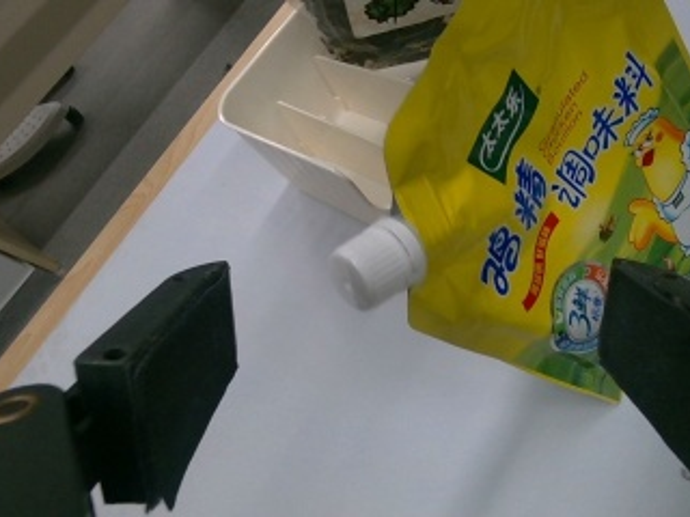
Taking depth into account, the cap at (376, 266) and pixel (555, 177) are 3.5 in apart.
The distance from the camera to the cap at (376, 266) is 4.7 in.
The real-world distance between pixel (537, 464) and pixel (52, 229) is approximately 64.0 in.
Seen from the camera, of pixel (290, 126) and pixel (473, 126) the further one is pixel (290, 126).
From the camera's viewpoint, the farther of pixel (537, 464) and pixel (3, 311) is pixel (3, 311).
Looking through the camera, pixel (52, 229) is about 58.8 in away.
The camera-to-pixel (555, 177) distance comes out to 6.6 in.
